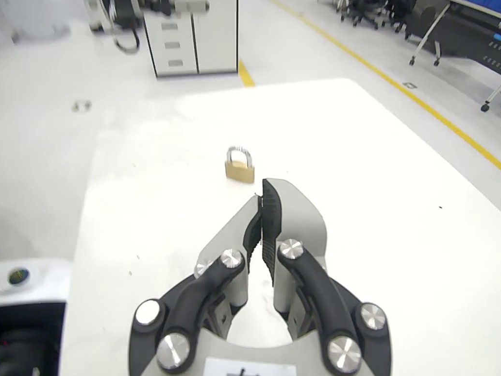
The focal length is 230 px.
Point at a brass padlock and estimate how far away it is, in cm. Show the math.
Position in the image: (240, 171)
Edge pixels: (225, 164), (251, 164)
Span in pixels = 251 - 225 = 26 px
True span ≈ 3.9 cm
Depth = focal length * true span / span in pixels = 230 * 3.9 / 26 = 34.5 cm
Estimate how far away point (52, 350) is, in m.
0.47
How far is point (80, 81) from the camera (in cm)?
231.8
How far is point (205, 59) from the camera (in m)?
2.24
